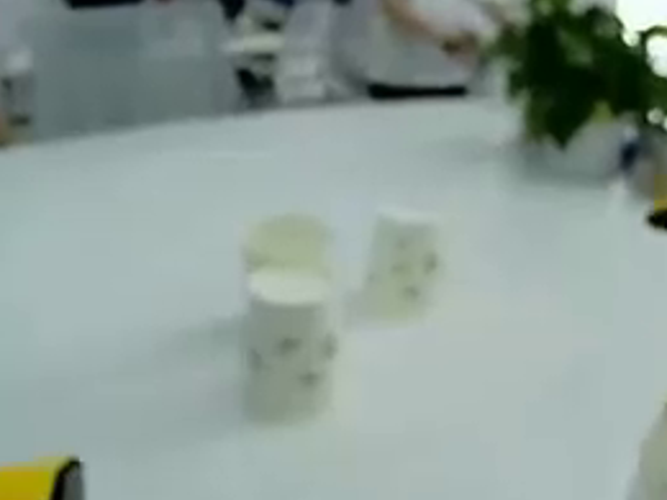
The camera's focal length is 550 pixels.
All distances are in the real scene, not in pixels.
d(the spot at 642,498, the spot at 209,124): 103.9 centimeters
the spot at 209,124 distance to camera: 108.4 centimeters
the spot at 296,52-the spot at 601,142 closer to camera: the spot at 601,142
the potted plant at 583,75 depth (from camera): 72.9 centimeters
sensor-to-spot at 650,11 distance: 477.0 centimeters
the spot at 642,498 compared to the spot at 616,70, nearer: the spot at 642,498
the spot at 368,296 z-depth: 47.1 centimeters
